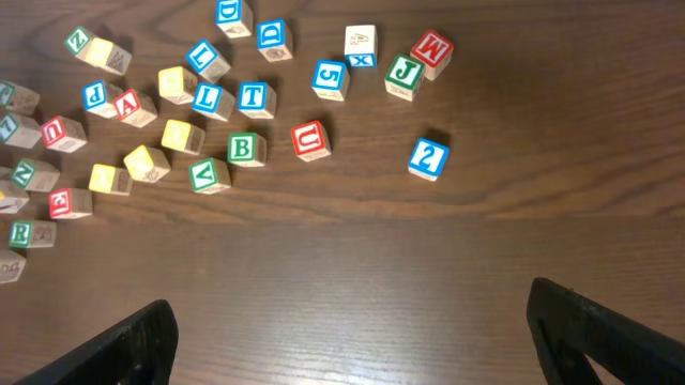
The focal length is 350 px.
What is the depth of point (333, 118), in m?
0.38
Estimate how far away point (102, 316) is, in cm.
40.6
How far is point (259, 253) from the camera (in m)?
0.38
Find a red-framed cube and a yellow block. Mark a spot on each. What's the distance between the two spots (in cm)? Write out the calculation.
Red-framed cube: at (310, 138), depth: about 34.5 cm
Yellow block: at (177, 132), depth: about 37.6 cm
Gap in the image plane: about 14.9 cm
Depth gap = 37.6 - 34.5 = 3.1 cm
Total distance = sqrt(gap in the image plane^2 + depth gap^2) = sqrt(14.9^2 + 3.1^2) = 15.2 cm
